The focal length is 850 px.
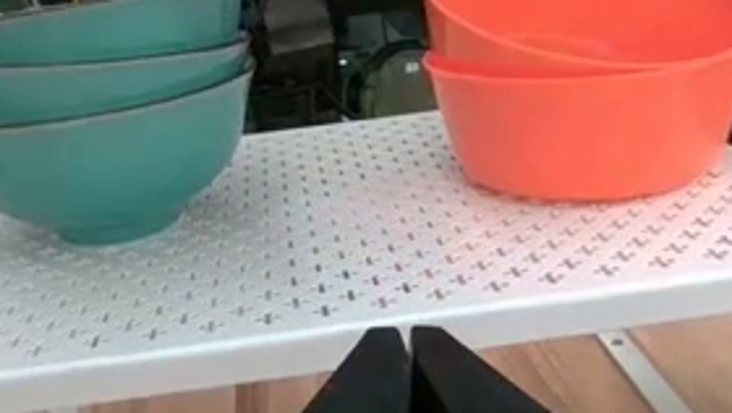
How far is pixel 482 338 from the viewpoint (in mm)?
236

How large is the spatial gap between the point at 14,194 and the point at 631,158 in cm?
20.9

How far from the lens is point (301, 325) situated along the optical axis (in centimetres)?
23.6

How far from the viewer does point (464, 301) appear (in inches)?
9.49

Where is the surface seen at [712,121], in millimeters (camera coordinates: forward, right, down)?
(293, 117, -29)

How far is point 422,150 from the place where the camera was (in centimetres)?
40.3

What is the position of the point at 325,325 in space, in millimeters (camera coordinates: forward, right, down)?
(235, -11, 33)

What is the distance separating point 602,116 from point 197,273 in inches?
5.60

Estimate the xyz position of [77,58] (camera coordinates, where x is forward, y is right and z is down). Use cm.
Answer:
(26.6, -9.2, -4.7)

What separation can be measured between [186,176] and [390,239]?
76mm

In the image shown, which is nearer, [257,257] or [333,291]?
[333,291]

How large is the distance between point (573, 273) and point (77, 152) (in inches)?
6.25

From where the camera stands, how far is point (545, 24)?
0.36 m

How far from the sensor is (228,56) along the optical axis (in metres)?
0.29

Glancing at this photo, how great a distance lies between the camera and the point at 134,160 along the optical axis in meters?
0.28

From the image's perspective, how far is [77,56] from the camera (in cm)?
26.6

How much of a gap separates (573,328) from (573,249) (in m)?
0.04

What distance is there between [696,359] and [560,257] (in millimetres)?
240

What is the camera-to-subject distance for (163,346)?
0.758 feet

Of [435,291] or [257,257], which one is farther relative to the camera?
[257,257]
